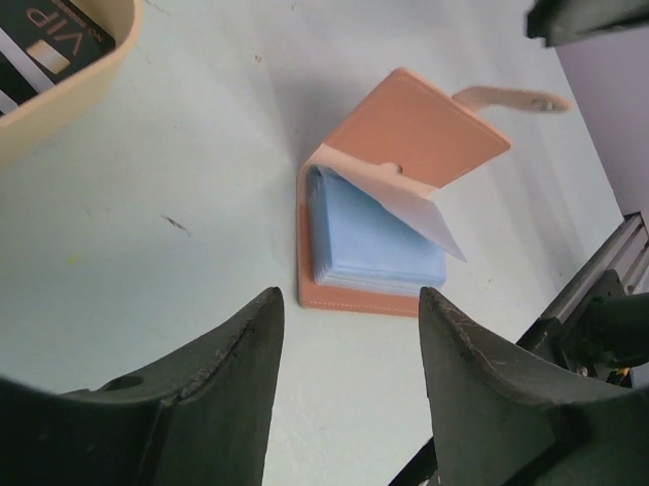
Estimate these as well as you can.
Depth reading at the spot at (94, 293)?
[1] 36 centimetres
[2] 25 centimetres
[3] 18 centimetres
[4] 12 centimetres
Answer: [3]
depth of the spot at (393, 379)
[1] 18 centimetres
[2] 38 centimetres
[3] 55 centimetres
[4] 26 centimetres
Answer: [4]
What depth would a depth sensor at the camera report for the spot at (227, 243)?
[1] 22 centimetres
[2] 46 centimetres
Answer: [1]
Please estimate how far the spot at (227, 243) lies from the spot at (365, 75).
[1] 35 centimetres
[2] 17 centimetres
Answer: [2]
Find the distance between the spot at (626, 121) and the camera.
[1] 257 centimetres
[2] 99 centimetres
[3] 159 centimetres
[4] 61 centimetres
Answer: [4]
